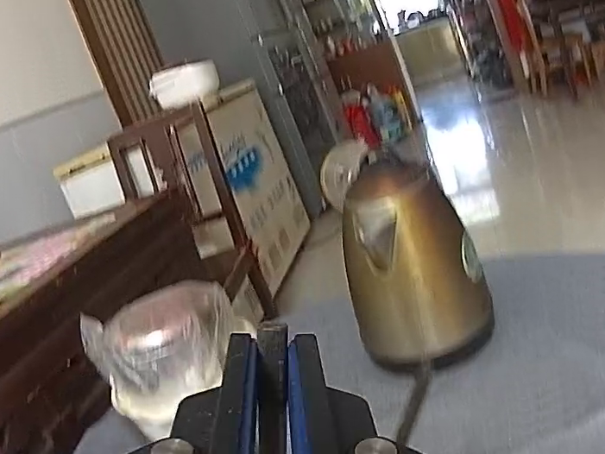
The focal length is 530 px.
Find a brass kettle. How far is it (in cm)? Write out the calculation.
Pixel: (418, 283)
Edge pixels: (382, 155), (439, 362)
Span in pixels = √((439 − 382)² + (362 − 155)²) = 215 px
True span ≈ 22.2 cm
Depth = focal length × true span ÷ span in pixels = 530 × 22.2 ÷ 215 = 54.7 cm
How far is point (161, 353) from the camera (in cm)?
50.5
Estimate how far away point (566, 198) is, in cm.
205.3
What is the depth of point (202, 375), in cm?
50.6
